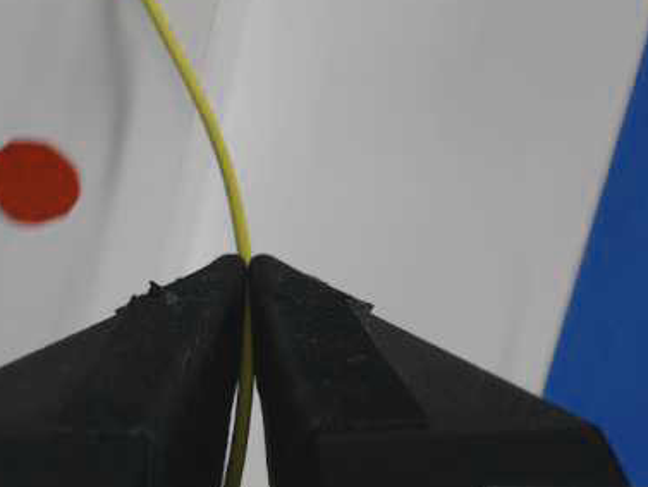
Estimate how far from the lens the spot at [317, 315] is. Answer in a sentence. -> The depth of the spot at [317, 315] is 12.2 cm.
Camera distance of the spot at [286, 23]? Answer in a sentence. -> The depth of the spot at [286, 23] is 22.2 cm.
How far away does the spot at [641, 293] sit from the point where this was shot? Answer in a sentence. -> In camera coordinates, the spot at [641, 293] has a depth of 25.0 cm.
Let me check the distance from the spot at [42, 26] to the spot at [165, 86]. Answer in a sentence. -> The spot at [42, 26] and the spot at [165, 86] sit about 2.4 cm from each other.
